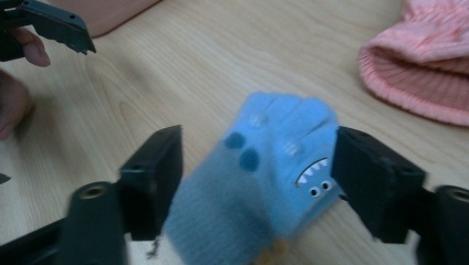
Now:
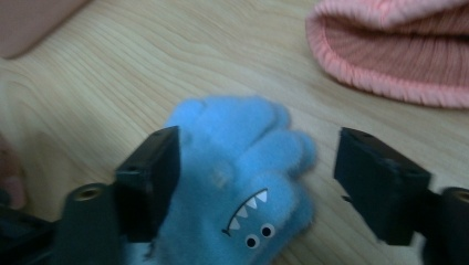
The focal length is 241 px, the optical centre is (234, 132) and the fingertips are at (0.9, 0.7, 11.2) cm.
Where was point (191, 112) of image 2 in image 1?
[262, 102]
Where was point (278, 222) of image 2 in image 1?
[333, 181]
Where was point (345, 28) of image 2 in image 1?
[389, 57]
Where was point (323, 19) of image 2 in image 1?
[375, 49]
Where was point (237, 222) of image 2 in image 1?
[304, 178]
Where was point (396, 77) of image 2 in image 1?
[421, 98]
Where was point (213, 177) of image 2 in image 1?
[286, 147]
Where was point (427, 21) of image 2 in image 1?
[450, 62]
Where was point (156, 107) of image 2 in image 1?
[225, 95]
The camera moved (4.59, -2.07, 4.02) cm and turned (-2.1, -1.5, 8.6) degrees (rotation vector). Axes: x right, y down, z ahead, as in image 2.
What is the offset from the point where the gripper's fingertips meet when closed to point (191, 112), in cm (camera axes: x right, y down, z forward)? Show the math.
Match in image 1: (262, 102)
Lens distortion: small
Without the rotation = (262, 102) rotated by (2.1, 1.5, -8.6) degrees = (263, 89)
Disparity in x = 263 - 191 = 72 px
Pixels from centre = 263 - 234 = 29 px
Depth = (focal length · move right - pixels from centre · move ahead) / disparity = (241 · 4.59 - 29 · 4.02) / 72 = (1106.19 - 116.58) / 72 = 989.61 / 72 = 13.7 cm
Right of the camera = (x - centre x) · depth / focal length = (191 - 234) · 13.7 / 241 = -2.4 cm
Down from the camera = (y - centre y) · depth / focal length = (112 - 132) · 13.7 / 241 = -1.1 cm
From the fingertips = (right, down, depth) - fingertips = (-2.4, -1.1, 13.7) - (0.9, 0.7, 11.2) = (-3.3, -1.8, 2.5) cm
Between the fingers? no
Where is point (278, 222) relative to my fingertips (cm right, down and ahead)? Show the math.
Match in image 1: (333, 181)
Lens distortion: small
Without the rotation = (333, 181) rotated by (2.1, 1.5, -8.6) degrees = (345, 157)
Disparity in x = 345 - 278 = 67 px
Pixels from centre = 345 - 234 = 111 px
Depth = (focal length · move right - pixels from centre · move ahead) / disparity = (241 · 4.59 - 111 · 4.02) / 67 = (1106.19 - 446.22) / 67 = 659.97 / 67 = 9.9 cm
Right of the camera = (x - centre x) · depth / focal length = (278 - 234) · 9.9 / 241 = 1.8 cm
Down from the camera = (y - centre y) · depth / focal length = (222 - 132) · 9.9 / 241 = 3.7 cm
From the fingertips = (right, down, depth) - fingertips = (1.8, 3.7, 9.9) - (0.9, 0.7, 11.2) = (0.9, 3.0, -1.3) cm
Between the fingers? no
